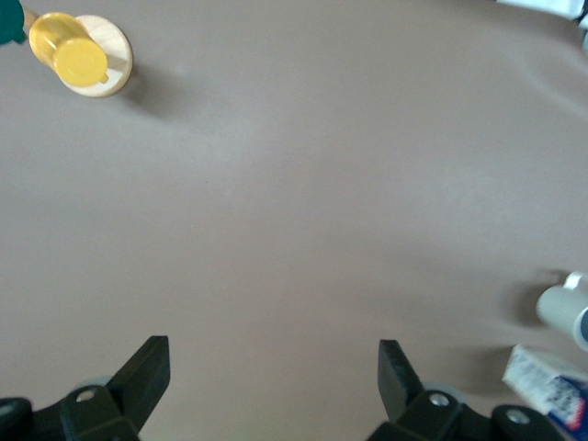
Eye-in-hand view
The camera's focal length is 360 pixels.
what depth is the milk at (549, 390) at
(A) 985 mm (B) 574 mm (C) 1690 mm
B
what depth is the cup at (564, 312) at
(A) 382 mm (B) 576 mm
B
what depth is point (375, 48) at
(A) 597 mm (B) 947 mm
A
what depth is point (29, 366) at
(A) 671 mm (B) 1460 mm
A
